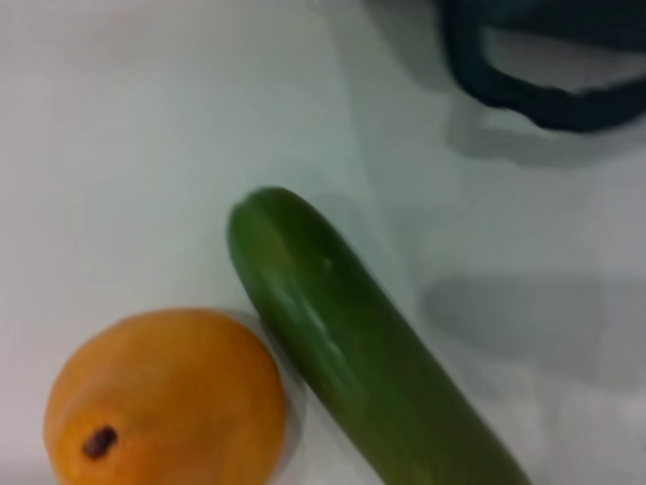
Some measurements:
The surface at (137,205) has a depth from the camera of 264 millimetres.
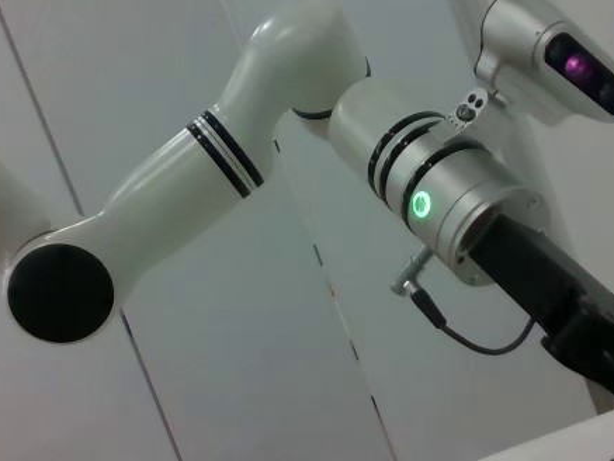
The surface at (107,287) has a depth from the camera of 625 millimetres.
